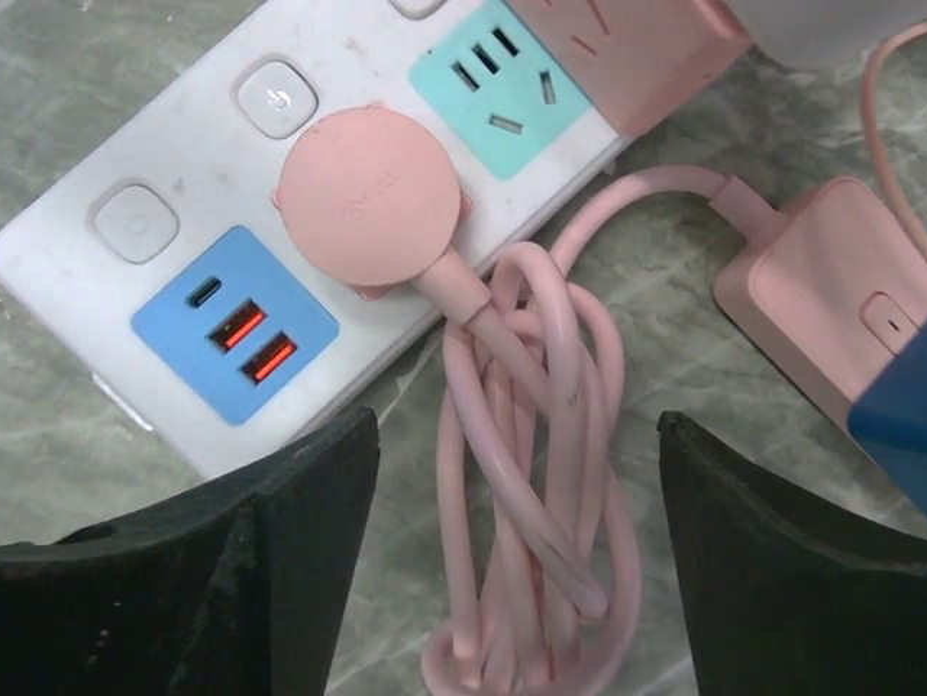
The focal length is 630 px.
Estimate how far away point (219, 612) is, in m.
0.076
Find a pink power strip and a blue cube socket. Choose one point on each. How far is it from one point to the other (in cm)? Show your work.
Pink power strip: pixel (645, 51), depth ≈ 11.6 cm
Blue cube socket: pixel (232, 325), depth ≈ 14.2 cm
Difference in the image plane ≈ 10.2 cm
Depth difference = 14.2 − 11.6 = 2.6 cm
Total distance = √(difference in the image plane² + depth difference²) = √(10.2² + 2.6²) = 10.5 cm
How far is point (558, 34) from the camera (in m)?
0.137
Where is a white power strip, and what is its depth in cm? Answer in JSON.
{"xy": [168, 192], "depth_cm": 13.9}
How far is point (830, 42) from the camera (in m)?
0.085
